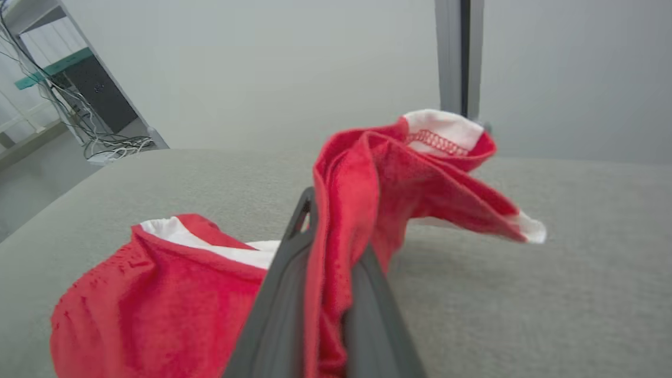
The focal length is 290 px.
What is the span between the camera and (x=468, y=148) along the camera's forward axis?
136 millimetres

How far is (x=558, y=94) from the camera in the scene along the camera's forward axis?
0.456 metres

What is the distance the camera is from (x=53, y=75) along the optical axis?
132.8cm

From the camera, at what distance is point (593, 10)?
1.215ft

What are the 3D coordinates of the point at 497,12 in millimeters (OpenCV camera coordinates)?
(237, -260, 416)

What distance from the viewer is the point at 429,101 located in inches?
21.38

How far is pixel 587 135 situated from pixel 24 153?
266.6cm

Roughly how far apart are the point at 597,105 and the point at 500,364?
48.7cm

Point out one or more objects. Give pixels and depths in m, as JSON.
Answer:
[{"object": "garment", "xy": [159, 288], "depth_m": 0.179}]

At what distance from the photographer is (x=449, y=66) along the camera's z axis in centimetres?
49.9

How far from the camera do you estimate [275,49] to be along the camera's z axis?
0.588 meters

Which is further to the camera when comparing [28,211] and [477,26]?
[28,211]

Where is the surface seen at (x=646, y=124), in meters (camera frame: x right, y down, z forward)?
(0.474, -0.098, 0.429)

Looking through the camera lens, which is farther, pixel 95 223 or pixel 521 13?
pixel 521 13

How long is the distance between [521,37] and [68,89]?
77.12 inches

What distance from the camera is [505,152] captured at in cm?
55.7

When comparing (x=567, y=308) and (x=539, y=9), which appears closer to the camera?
(x=567, y=308)

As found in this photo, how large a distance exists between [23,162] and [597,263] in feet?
8.309
